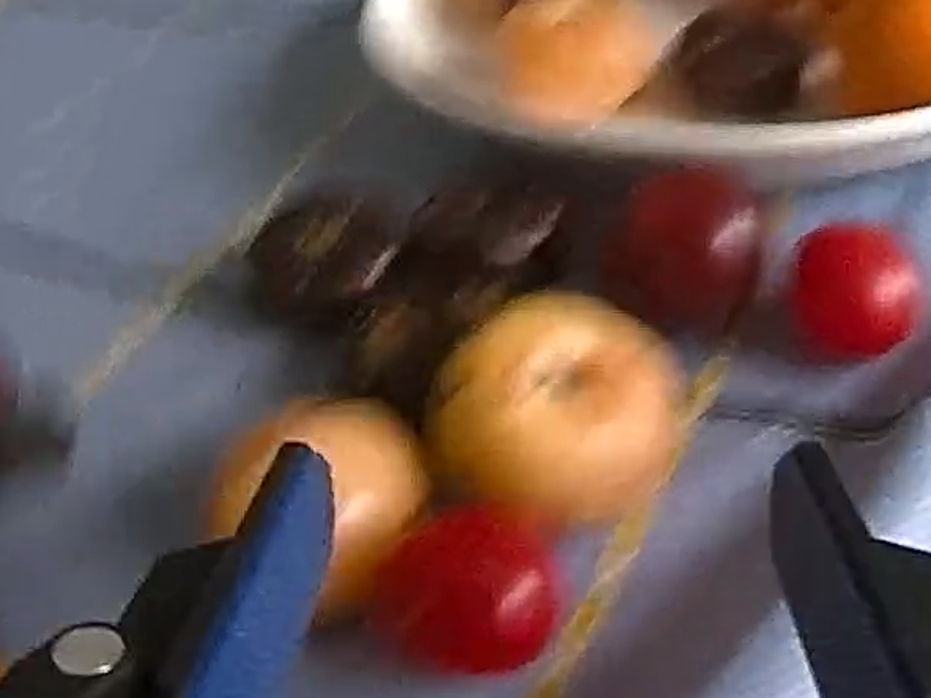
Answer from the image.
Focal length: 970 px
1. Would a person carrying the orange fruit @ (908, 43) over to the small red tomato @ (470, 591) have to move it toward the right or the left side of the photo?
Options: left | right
left
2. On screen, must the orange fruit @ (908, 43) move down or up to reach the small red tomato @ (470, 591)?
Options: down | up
down
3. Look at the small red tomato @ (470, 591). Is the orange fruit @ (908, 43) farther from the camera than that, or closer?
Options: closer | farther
farther
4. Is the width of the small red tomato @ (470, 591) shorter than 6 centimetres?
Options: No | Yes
Yes
